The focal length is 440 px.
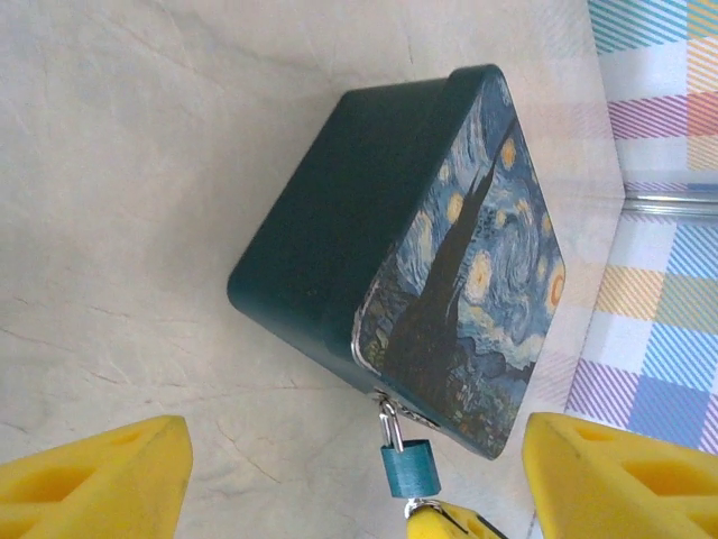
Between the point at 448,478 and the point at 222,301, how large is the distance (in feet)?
0.968

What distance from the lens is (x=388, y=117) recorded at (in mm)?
181

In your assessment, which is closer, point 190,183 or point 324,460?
point 190,183

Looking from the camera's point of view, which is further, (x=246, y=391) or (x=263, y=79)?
(x=246, y=391)

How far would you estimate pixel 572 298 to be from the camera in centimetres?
58.8

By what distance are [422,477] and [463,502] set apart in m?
0.259

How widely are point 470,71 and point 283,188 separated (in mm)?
91

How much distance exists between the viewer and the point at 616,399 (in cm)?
69.1

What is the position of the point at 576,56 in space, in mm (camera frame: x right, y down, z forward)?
(230, -221, 449)

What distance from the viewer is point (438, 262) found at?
163mm

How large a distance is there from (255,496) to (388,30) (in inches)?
9.76

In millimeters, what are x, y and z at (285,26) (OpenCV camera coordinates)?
(-28, -103, 184)

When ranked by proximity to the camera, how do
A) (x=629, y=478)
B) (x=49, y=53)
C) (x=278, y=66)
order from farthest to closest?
(x=278, y=66) → (x=49, y=53) → (x=629, y=478)

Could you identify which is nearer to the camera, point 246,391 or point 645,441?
point 645,441

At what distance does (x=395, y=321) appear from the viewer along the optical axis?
0.149 m

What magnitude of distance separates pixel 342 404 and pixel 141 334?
0.430 feet

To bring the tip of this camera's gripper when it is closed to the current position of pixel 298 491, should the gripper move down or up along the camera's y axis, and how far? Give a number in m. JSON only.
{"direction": "down", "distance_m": 0.085}

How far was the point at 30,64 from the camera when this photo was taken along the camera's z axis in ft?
0.404

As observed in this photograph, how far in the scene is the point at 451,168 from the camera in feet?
0.520

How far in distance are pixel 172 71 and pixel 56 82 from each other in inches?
1.46

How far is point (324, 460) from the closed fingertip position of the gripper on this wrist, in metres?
0.175

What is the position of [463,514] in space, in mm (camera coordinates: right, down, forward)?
(56, 123, 221)

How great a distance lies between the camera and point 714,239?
27.52 inches

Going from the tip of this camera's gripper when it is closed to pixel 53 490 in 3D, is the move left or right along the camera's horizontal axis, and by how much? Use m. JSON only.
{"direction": "left", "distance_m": 0.050}

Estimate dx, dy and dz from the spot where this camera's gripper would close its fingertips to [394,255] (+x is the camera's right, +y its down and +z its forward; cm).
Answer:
(1.3, -4.0, 5.1)

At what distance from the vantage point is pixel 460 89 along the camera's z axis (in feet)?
0.545

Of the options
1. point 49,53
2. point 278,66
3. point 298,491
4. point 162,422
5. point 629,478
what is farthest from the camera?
point 298,491
